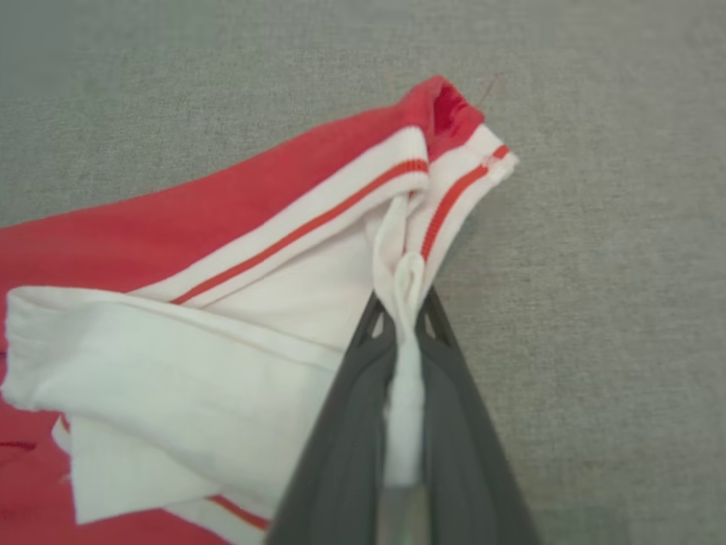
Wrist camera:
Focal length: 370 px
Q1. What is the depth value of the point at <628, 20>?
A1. Approx. 173 mm

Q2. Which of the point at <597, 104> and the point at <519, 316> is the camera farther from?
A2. The point at <597, 104>

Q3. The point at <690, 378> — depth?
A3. Approx. 121 mm

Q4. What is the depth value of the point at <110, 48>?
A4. Approx. 216 mm

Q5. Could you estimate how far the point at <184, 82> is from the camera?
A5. Approx. 195 mm

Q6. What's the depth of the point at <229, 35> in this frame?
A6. Approx. 204 mm

